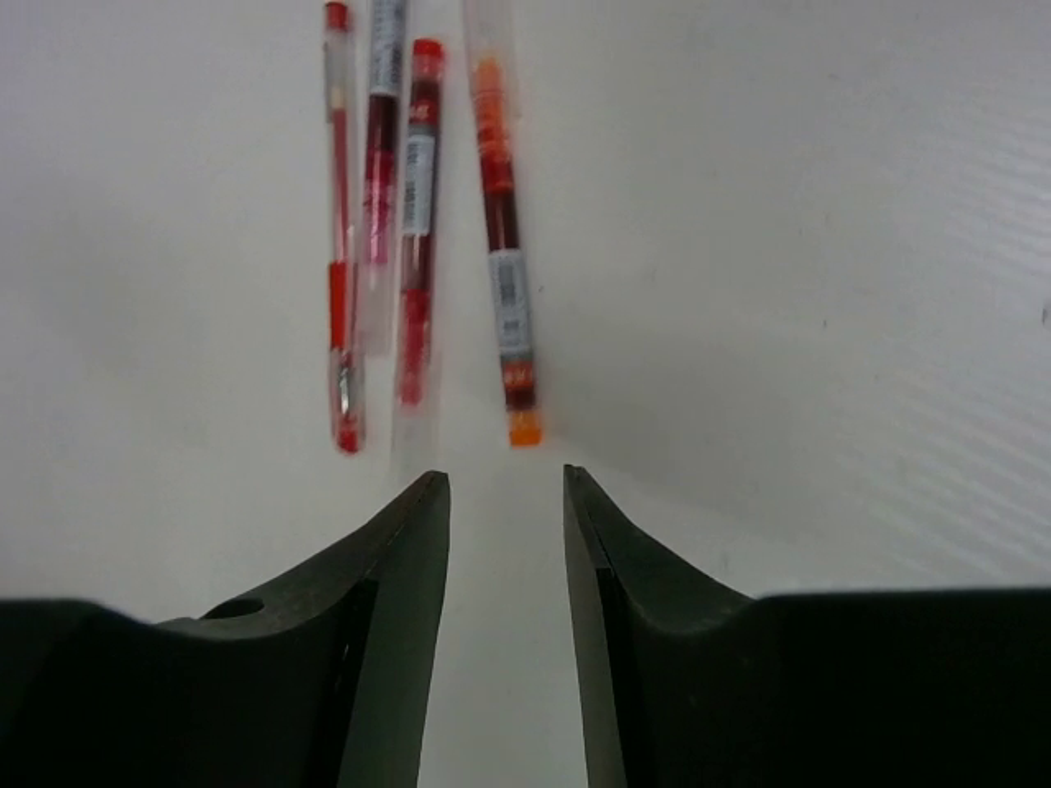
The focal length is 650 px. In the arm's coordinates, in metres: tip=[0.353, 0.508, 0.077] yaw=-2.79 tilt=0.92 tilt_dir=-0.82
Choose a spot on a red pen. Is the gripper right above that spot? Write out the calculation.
Red pen: at (414, 381)
Where the gripper would land: (585, 456)
Offset right in the image ≈ -0.060 m
Offset up in the image ≈ 0.022 m
Image right, in the arm's axes = (cos(yaw), sin(yaw)) = (cos(-2.79), sin(-2.79)) = (-0.939, -0.344)
Image up, in the arm's axes = (-sin(yaw), cos(yaw)) = (0.344, -0.939)
Move = offset right · image right + offset up · image up = -0.060 · (-0.939, -0.344) + 0.022 · (0.344, -0.939) = (0.064, 0.000) m
Goal = tip + move = (0.353, 0.508) + (0.064, 0.000) = (0.417, 0.508) m
Distance to move = √(0.064² + 0.000²) = 0.064 m
Lined up (within 0.02 m)? 0.064 ≥ 0.02, so no
